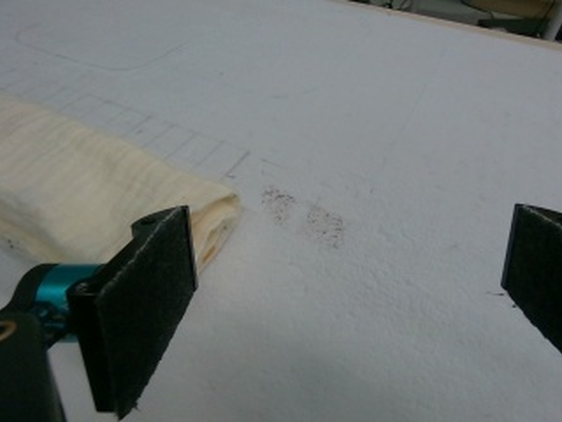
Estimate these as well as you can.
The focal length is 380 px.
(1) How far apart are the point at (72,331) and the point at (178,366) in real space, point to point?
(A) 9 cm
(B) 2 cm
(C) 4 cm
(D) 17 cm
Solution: (A)
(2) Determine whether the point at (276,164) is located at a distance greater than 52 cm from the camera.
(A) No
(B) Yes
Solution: (A)
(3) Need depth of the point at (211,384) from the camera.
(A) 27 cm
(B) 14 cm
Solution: (B)
